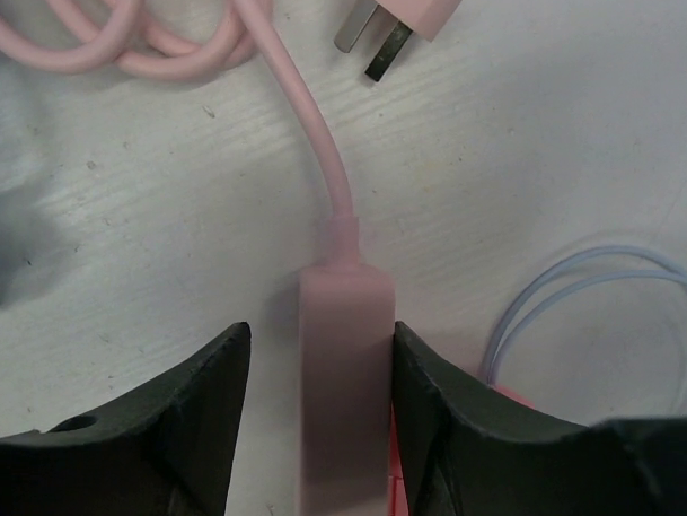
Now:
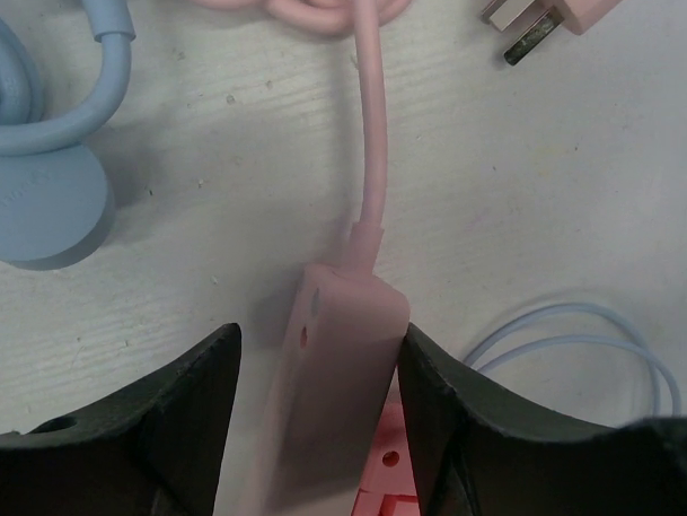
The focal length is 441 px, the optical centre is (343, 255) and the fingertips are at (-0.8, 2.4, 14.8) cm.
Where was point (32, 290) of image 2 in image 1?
out of view
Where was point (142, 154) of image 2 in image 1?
[19, 222]
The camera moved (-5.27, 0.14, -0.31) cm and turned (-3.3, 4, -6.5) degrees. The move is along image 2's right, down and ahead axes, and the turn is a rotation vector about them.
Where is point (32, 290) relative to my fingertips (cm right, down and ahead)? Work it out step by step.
Match in image 1: out of view, so can't triangulate
Depth by eye ≈ 14.4 cm
Right of the camera ≈ -10.3 cm
Down from the camera ≈ 1.2 cm
From the fingertips = (right, down, depth) - fingertips = (-10.3, 1.2, 14.4) - (-0.8, 2.4, 14.8) = (-9.5, -1.2, -0.4) cm
Between the fingers? no
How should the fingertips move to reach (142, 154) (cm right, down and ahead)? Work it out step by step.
Match in image 1: (19, 222)
Lens distortion: small
Without the rotation = (19, 222) rotated by (3.3, -4, 6.5) degrees = (-26, 153)
Shift in x = -26 - 142 = -168 px
Pixels from centre = -26 - 343 = -369 px
Depth = (focal length * move right - pixels from centre * move ahead) / shift = (441 * (-5.27) - (-369) * (-0.31)) / (-168) = (-2324.07 - 114.39) / (-168) = -2438.46 / (-168) = 14.5 cm
Right of the camera = (x - centre x) * depth / focal length = (142 - 343) * 14.5 / 441 = -6.6 cm
Down from the camera = (y - centre y) * depth / focal length = (154 - 255) * 14.5 / 441 = -3.3 cm
From the fingertips = (right, down, depth) - fingertips = (-6.6, -3.3, 14.5) - (-0.8, 2.4, 14.8) = (-5.8, -5.7, -0.3) cm
Between the fingers? no
